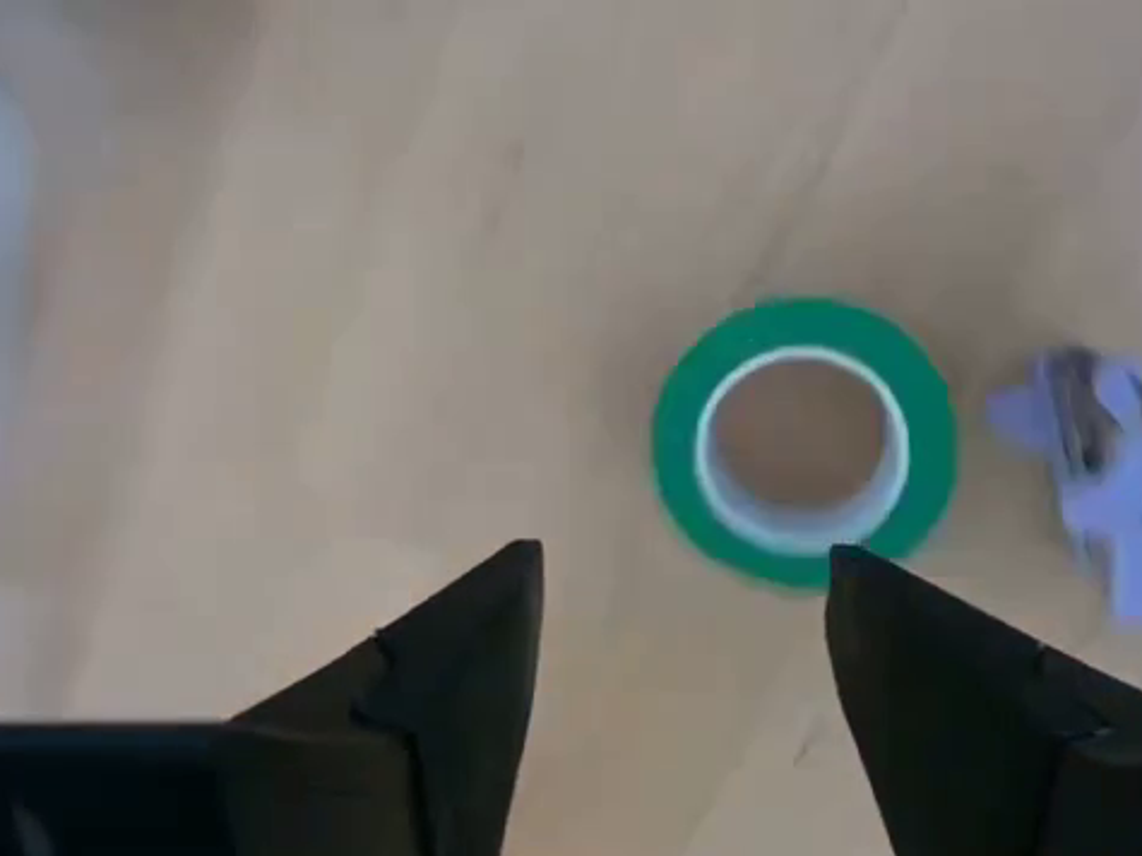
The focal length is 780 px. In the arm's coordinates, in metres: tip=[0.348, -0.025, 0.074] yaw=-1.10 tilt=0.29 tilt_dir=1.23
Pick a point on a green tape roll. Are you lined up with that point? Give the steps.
Green tape roll: pixel (770, 539)
Spot straight below the gripper: (711, 494)
Offset right in the picture ≈ 0.012 m
Offset up in the picture ≈ -0.009 m
Picture right, in the arm's axes = (cos(yaw), sin(yaw)) = (cos(-1.10), sin(-1.10)) = (0.454, -0.891)
Picture up, in the arm's axes = (-sin(yaw), cos(yaw)) = (0.891, 0.454)
Move = offset right · picture right + offset up · picture up = 0.012 · (0.454, -0.891) + (-0.009) · (0.891, 0.454) = (-0.003, -0.015) m
Target = tip + move = (0.348, -0.025) + (-0.003, -0.015) = (0.345, -0.040) m
Length of the move = √((-0.003)² + (-0.015)²) = 0.015 m
Lined up (within 0.02 m)? 0.015 < 0.02, so yes
